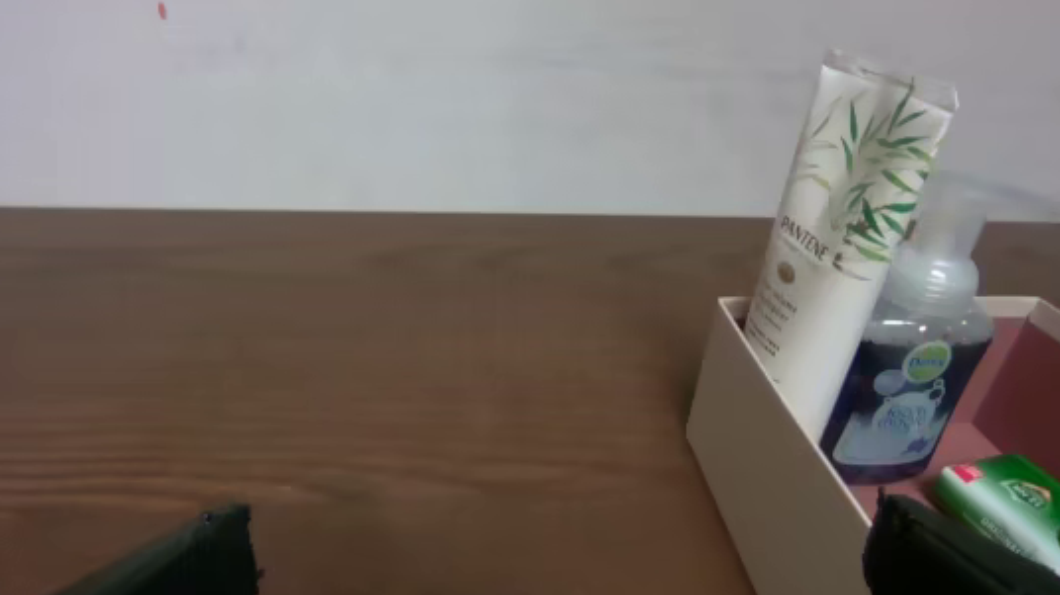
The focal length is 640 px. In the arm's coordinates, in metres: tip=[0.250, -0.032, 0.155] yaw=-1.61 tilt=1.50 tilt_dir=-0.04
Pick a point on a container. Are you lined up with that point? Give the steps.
Container: at (762, 445)
Where the gripper would land if lowered vertically: below the image
Offset right in the image ≈ 0.100 m
Offset up in the image ≈ 0.137 m
Image right, in the arm's axes = (cos(yaw), sin(yaw)) = (cos(-1.61), sin(-1.61)) = (-0.039, -0.999)
Image up, in the arm's axes = (-sin(yaw), cos(yaw)) = (0.999, -0.039)
Move = offset right * image right + offset up * image up = 0.100 * (-0.039, -0.999) + 0.137 * (0.999, -0.039) = (0.133, -0.105) m
New position = tip + move = (0.250, -0.032) + (0.133, -0.105) = (0.383, -0.137) m
Distance to move = sqrt(0.133^2 + (-0.105)^2) = 0.169 m
Lined up (within 0.02 m)? 0.169 >= 0.02, so no
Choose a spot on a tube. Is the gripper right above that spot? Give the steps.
Tube: at (841, 228)
Where the gripper would land if lowered vertically: below the image
Offset right in the image ≈ 0.114 m
Offset up in the image ≈ 0.162 m
Image right, in the arm's axes = (cos(yaw), sin(yaw)) = (cos(-1.61), sin(-1.61)) = (-0.039, -0.999)
Image up, in the arm's axes = (-sin(yaw), cos(yaw)) = (0.999, -0.039)
Move = offset right * image right + offset up * image up = 0.114 * (-0.039, -0.999) + 0.162 * (0.999, -0.039) = (0.157, -0.120) m
New position = tip + move = (0.250, -0.032) + (0.157, -0.120) = (0.407, -0.152) m
Distance to move = sqrt(0.157^2 + (-0.120)^2) = 0.198 m
Lined up (within 0.02 m)? 0.198 >= 0.02, so no
